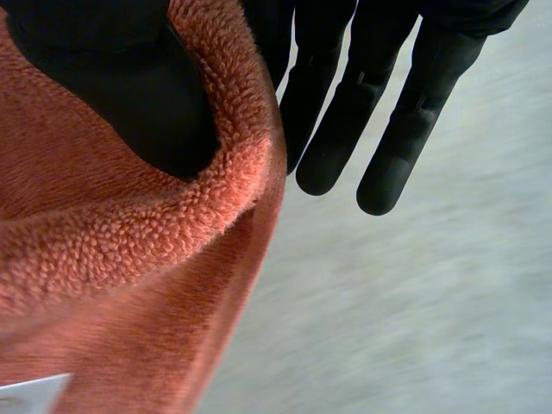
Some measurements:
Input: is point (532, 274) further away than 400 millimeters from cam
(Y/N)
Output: Y
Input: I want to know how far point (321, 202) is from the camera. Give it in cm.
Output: about 56.7 centimeters
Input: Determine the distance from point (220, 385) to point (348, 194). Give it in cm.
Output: about 36.3 centimeters
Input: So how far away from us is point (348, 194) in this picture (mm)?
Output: about 582 millimeters
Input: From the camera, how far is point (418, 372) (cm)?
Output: about 59.7 centimeters
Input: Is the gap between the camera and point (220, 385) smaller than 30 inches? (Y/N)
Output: Y
